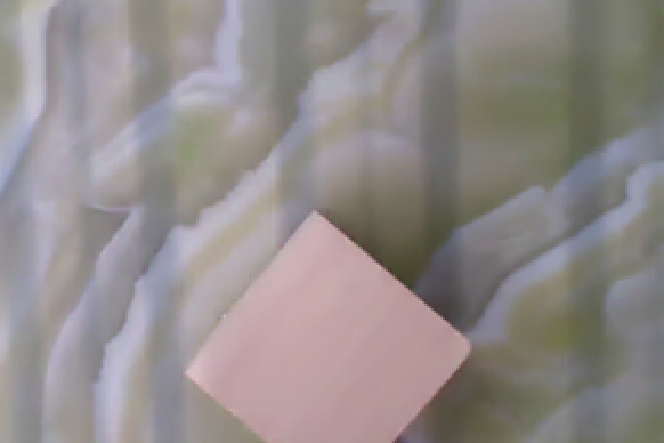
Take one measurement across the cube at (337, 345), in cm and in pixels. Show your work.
Physical span ≈ 4.9 cm
Edge pixels: (260, 436), (393, 280)
Span in pixels = √((393 - 260)² + (436 - 280)²) = 205 px
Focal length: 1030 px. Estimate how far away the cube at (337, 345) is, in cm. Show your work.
Distance from the camera = focal length · physical span / span in pixels = 1030 · 4.9 / 205 = 24.6 cm
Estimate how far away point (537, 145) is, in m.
0.285
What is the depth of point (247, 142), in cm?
28.6
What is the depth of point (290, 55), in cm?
28.4
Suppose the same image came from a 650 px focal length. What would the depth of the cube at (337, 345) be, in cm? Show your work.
Distance from the camera = focal length · physical span / span in pixels = 650 · 4.9 / 205 = 15.5 cm
